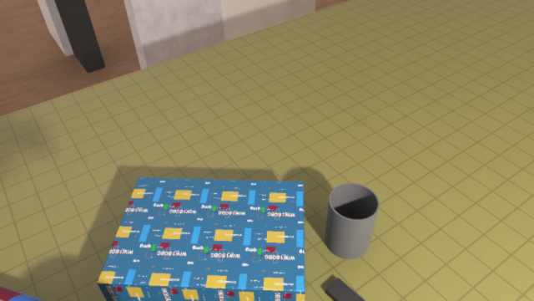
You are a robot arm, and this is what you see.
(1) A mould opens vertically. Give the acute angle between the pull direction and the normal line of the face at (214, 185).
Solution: 0°
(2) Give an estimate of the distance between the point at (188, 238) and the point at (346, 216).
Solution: 18.1 cm
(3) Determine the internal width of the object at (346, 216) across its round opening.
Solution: 4.7 cm
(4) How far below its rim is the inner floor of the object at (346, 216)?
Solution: 6.3 cm
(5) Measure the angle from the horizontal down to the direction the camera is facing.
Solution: 42°
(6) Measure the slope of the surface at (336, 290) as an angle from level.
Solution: 0°
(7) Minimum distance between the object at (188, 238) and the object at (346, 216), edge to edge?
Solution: 2.5 cm
